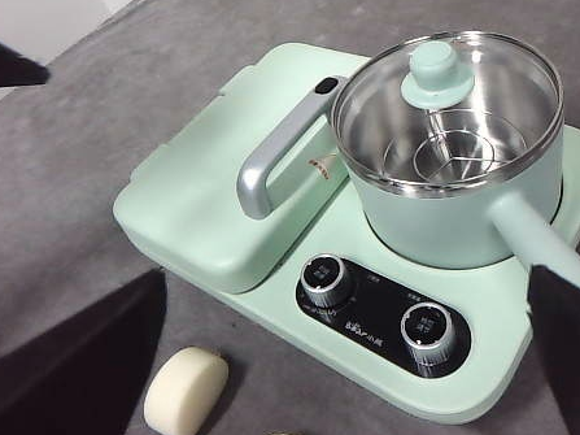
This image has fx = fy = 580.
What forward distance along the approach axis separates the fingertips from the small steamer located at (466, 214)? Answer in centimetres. 22.2 cm more.
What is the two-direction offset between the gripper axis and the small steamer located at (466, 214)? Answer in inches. In the gripper's own frame, pointing the fingers straight at the small steamer located at (466, 214) calls for a shift of 2.9 in to the right and 4.0 in down.
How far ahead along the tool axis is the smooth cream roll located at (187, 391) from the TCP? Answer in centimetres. About 22.1 cm, forward only.
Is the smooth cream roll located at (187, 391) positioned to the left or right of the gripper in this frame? I'd say left.
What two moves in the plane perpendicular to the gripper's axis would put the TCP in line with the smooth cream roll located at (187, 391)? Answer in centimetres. It's 11.3 cm to the left and 24.1 cm down.
